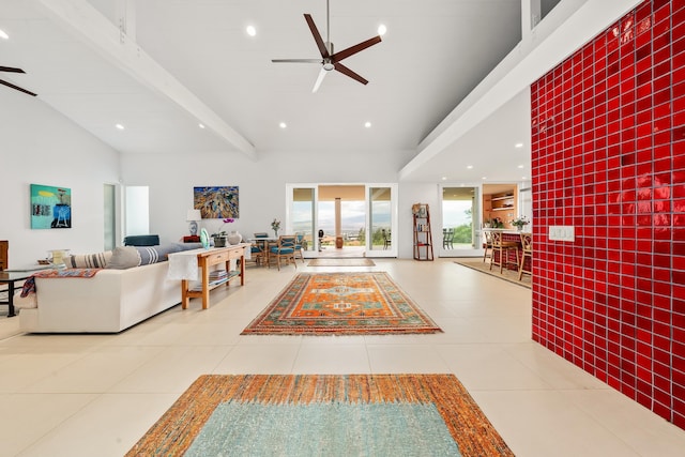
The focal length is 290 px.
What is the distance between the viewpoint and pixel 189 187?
8555 mm

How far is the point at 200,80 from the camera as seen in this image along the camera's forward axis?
5.53 m

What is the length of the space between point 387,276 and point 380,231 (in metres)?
3.49

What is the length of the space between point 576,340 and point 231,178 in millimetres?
8446

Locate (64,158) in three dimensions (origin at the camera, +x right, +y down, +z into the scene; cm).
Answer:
(-648, -162, 671)

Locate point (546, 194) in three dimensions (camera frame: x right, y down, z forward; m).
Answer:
(1.74, -0.29, 2.45)

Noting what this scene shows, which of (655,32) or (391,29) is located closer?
(655,32)

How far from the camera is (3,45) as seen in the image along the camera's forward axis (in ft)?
15.7

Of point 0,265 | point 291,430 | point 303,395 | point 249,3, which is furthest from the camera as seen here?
point 0,265

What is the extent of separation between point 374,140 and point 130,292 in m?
6.64

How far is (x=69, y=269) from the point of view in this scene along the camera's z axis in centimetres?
287

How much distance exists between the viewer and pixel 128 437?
1420 mm

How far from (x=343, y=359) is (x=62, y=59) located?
6.95m

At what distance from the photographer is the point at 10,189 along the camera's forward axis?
5.54 meters

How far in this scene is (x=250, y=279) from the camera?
18.4 feet

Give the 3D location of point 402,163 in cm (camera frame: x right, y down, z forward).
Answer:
(179, -193, 853)

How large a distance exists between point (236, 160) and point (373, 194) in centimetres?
421

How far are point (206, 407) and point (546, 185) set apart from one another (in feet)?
9.76

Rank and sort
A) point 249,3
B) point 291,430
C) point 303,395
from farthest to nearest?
point 249,3 → point 303,395 → point 291,430

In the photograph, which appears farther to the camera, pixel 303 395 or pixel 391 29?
pixel 391 29

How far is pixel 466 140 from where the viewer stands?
4602 millimetres

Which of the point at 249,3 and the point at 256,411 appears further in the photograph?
the point at 249,3

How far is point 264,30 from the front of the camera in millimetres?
4469
